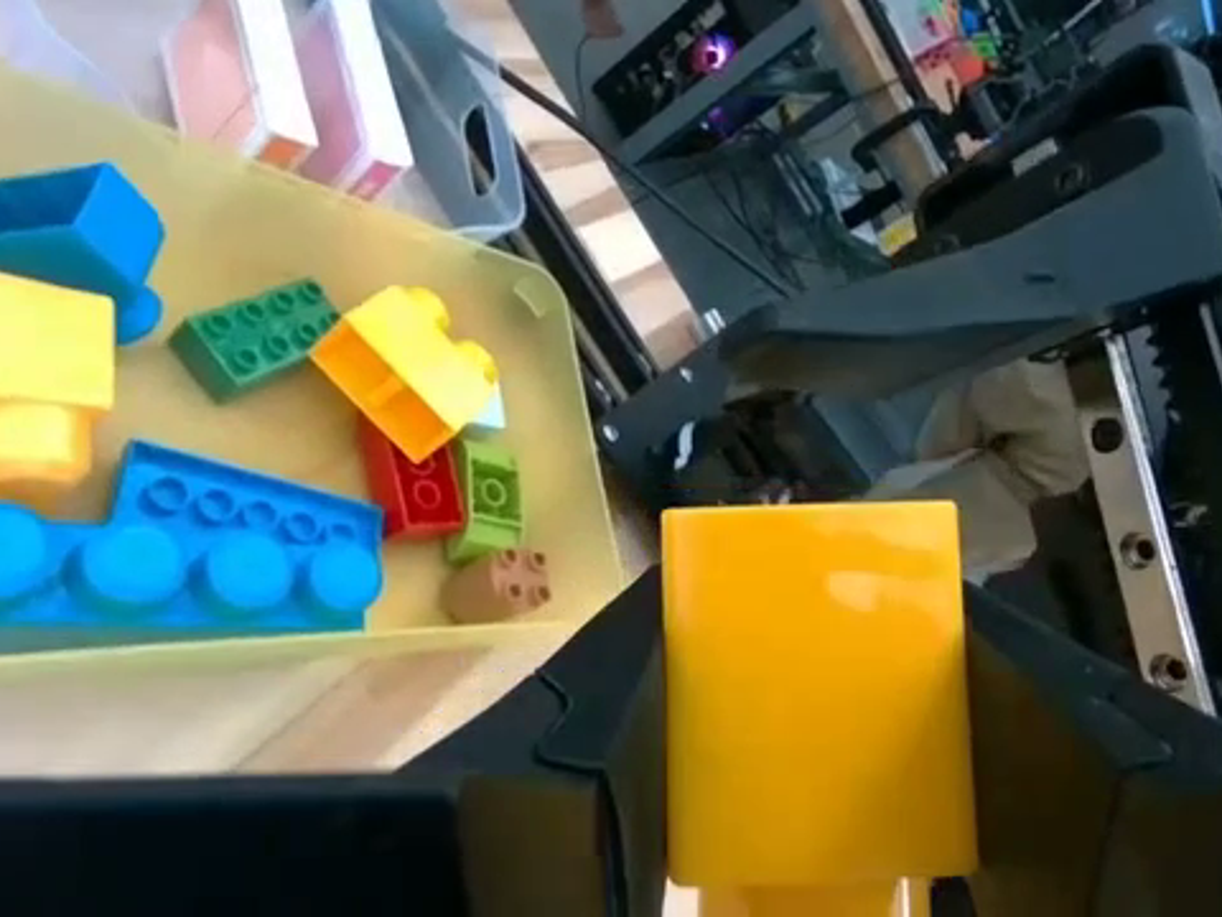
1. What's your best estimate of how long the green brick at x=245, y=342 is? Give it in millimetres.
Probably 63 millimeters.
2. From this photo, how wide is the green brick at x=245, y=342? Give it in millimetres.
Maybe 33 millimeters.
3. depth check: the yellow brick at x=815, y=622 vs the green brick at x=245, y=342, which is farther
The green brick, I'd say.
